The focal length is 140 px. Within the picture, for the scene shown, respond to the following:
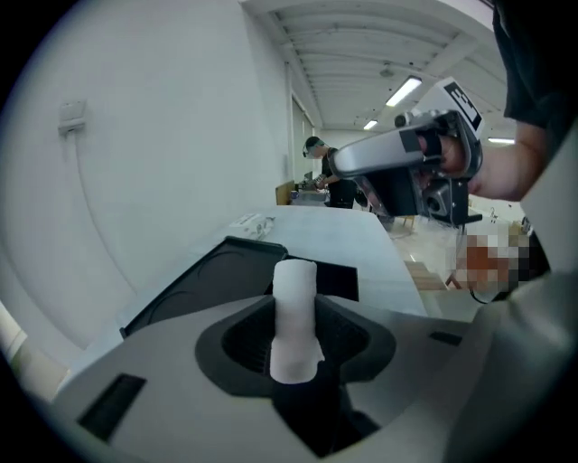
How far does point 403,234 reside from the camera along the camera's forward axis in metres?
2.11

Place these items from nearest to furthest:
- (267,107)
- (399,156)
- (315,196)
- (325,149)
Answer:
(399,156) → (267,107) → (325,149) → (315,196)

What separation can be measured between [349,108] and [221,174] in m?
4.06

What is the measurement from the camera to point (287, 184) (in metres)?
1.68

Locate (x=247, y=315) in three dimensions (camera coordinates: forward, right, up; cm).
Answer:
(7.3, -2.6, -5.2)

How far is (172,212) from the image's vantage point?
43.0 cm

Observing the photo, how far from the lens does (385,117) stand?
265.2 cm

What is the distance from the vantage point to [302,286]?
0.10 m

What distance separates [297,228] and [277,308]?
0.37 m

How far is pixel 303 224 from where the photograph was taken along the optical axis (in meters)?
0.48

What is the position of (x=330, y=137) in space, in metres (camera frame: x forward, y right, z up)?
(4.208, 1.394, 3.260)

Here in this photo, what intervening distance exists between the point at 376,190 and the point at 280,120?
5.653 feet

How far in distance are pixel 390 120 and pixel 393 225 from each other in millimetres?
3083

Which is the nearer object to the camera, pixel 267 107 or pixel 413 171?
pixel 413 171

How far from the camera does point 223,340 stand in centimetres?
4.9

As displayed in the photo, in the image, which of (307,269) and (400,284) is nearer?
(307,269)

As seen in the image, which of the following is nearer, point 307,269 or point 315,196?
point 307,269

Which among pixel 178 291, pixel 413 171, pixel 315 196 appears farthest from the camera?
pixel 315 196

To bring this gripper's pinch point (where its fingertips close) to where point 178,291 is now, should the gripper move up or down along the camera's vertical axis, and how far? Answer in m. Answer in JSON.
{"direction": "down", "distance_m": 0.037}

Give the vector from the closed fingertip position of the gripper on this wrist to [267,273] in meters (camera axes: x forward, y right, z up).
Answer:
(0.083, -0.042, -0.011)

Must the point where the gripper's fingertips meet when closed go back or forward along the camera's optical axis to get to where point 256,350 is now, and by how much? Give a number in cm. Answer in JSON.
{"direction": "back", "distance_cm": 3.5}

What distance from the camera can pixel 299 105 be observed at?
2279 millimetres

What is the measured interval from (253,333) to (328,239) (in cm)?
34.6

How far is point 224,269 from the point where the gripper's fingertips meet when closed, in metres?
0.15

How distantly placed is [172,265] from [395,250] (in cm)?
76.6

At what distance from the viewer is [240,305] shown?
0.281ft

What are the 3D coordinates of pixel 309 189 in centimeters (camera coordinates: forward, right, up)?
(180.2, 25.2, 54.9)
